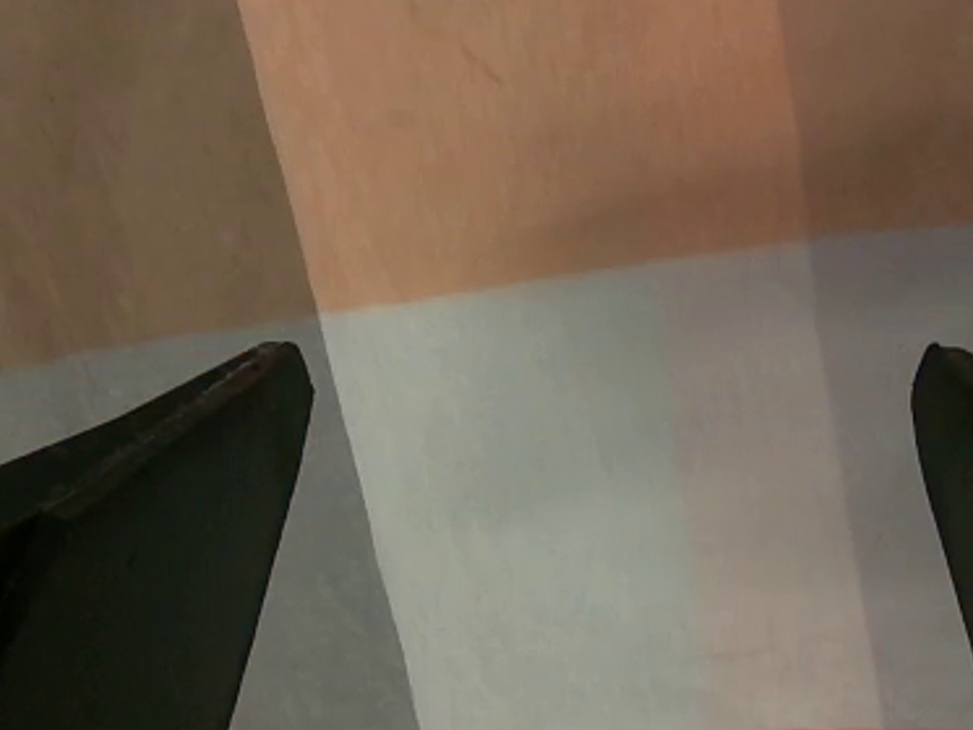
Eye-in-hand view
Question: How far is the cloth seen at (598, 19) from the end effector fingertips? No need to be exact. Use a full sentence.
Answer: From the end effector fingertips to the cloth seen at (598, 19) it is 76 millimetres.

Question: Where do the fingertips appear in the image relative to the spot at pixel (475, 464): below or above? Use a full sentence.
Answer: In the image, the fingertips are above the spot at pixel (475, 464).

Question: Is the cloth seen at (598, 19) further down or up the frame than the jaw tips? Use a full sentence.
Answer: The cloth seen at (598, 19) is further up in the frame.

